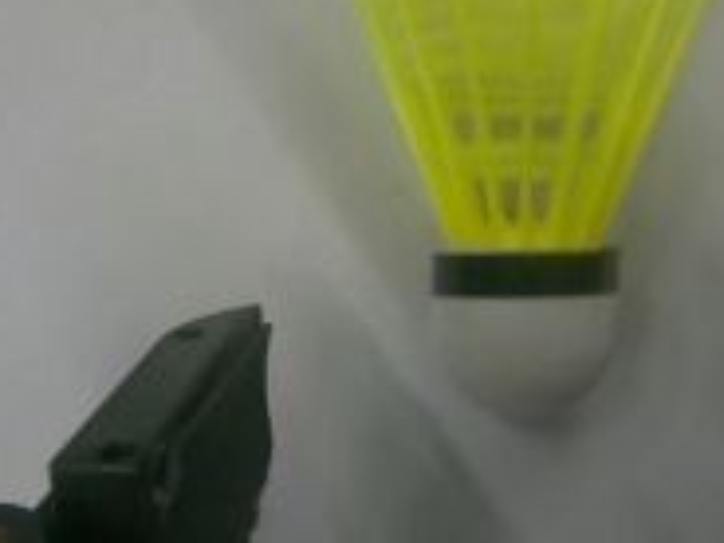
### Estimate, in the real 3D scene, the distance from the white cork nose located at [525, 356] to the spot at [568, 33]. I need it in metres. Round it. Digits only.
0.04

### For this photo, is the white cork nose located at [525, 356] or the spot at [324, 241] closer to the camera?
white cork nose located at [525, 356]

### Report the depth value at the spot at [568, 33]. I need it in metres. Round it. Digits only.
0.11

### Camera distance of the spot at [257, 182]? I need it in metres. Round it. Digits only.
0.14

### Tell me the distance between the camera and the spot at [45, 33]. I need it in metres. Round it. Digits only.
0.15

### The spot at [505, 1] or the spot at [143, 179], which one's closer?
spot at [505, 1]

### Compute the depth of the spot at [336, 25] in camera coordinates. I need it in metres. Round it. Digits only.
0.15

